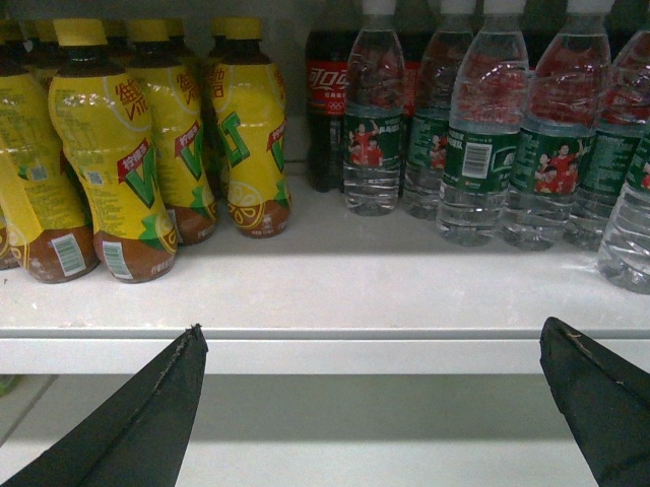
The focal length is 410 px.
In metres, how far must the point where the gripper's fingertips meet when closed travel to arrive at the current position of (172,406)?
0.046

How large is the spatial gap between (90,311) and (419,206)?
13.41 inches

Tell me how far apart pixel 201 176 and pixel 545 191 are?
325 mm

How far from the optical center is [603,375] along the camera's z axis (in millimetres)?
79

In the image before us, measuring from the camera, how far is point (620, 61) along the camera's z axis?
0.337 metres

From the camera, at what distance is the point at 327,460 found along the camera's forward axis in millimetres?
478

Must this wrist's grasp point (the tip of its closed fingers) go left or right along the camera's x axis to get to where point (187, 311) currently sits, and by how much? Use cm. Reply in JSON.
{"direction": "left", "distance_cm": 12.7}

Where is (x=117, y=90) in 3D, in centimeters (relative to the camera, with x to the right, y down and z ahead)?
(-15.4, -11.6, 28.5)

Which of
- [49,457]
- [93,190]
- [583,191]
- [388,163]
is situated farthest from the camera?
[388,163]

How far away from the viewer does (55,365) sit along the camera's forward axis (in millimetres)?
307

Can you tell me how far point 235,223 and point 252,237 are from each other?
23mm

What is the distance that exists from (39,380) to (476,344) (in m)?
0.590

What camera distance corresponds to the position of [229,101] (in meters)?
0.352

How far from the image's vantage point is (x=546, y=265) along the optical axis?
38.4 cm

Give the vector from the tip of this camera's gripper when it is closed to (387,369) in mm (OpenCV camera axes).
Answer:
(32, 67, 213)

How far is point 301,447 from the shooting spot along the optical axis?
1.607ft

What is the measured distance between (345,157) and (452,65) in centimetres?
14.3

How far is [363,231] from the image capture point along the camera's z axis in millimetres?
444

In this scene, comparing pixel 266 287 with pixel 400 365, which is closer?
pixel 400 365

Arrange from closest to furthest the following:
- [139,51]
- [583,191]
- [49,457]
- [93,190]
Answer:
1. [49,457]
2. [93,190]
3. [139,51]
4. [583,191]

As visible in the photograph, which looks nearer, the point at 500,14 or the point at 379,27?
the point at 500,14

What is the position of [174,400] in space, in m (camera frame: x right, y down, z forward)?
(-0.032, 0.030, 0.081)

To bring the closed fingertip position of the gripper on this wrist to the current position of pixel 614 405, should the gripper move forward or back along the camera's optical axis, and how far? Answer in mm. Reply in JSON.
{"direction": "back", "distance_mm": 22}

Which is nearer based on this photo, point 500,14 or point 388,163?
point 500,14

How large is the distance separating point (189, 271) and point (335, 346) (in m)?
0.162

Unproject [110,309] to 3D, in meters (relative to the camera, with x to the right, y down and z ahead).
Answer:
(-0.182, 0.045, 0.327)

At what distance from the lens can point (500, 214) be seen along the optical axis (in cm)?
40.3
